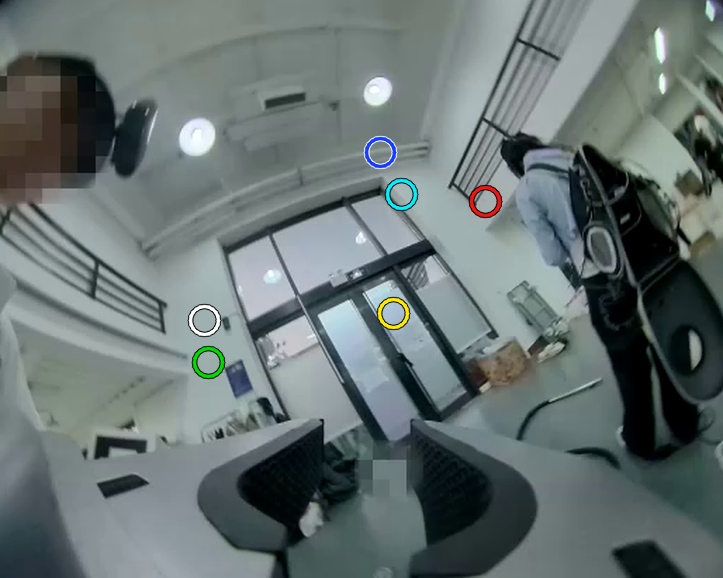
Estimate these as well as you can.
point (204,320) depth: 285 centimeters.
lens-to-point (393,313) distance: 329 centimeters.
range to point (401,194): 415 centimeters.
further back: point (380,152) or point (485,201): Point (380,152).
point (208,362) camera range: 256 centimeters.
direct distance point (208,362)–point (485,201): 540 centimeters.
